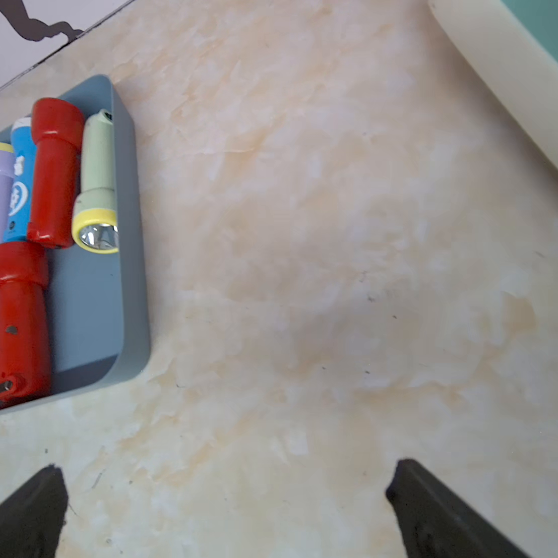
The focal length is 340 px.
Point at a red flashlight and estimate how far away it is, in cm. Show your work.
Position in the image: (58, 118)
Endpoints: (46, 247), (59, 99)
Size in the image = √((59 − 46)² + (247 − 99)²) = 149 px
Actual size ≈ 12.7 cm
Distance = focal length × actual size / size in the image = 340 × 12.7 / 149 = 29.0 cm
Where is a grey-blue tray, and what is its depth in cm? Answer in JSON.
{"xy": [98, 286], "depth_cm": 29.7}
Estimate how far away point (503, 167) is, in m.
0.203
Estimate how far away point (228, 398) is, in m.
0.228
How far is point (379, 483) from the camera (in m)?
0.184
